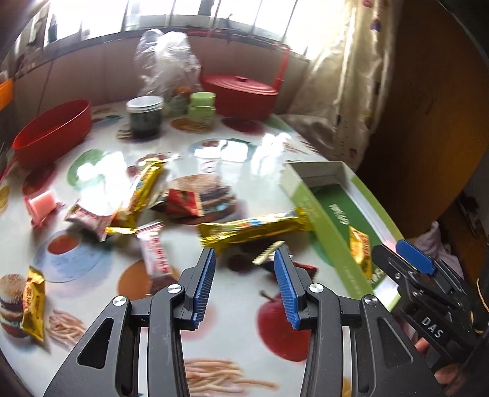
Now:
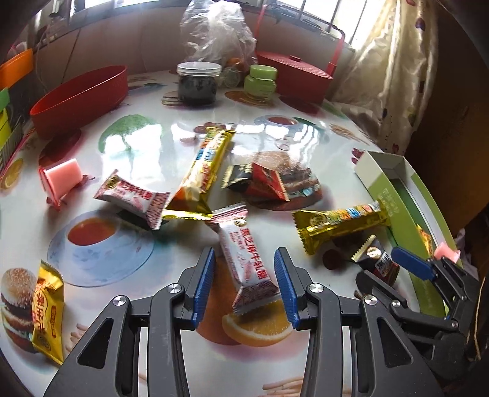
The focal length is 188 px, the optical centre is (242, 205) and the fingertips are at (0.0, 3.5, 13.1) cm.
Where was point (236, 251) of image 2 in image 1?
[148, 254]
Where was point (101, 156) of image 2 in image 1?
[69, 186]
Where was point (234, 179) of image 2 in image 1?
[155, 202]
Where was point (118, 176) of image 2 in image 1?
[78, 204]
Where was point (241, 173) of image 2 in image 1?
[161, 197]
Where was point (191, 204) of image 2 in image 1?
[122, 222]
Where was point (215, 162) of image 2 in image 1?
[143, 189]
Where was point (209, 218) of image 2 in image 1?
[134, 232]
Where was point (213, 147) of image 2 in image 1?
[143, 178]
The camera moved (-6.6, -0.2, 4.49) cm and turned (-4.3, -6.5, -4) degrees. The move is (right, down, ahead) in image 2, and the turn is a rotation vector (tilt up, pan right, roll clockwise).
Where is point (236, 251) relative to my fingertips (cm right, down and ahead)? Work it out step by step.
In image 1: (148, 254)
Lens distortion: too large to triangulate
Depth ≈ 11.7 cm
Right of the camera = (x − centre x) × depth ÷ focal length = (236 − 242) × 11.7 ÷ 188 = -0.4 cm
Down from the camera = (y − centre y) × depth ÷ focal length = (251 − 205) × 11.7 ÷ 188 = 2.9 cm
From the fingertips = (right, down, depth) − fingertips = (-0.4, 2.9, 11.7) − (0.0, 3.5, 13.1) = (-0.4, -0.6, -1.4) cm
Would closing now pinch that exact spot? yes
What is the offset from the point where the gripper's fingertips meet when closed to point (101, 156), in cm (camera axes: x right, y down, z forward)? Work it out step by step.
In image 1: (69, 186)
Lens distortion: too large to triangulate
Depth ≈ 16.5 cm
Right of the camera ≈ -16.2 cm
Down from the camera ≈ -5.5 cm
From the fingertips = (right, down, depth) − fingertips = (-16.2, -5.5, 16.5) − (0.0, 3.5, 13.1) = (-16.2, -9.0, 3.4) cm
Would closing now pinch that exact spot? no
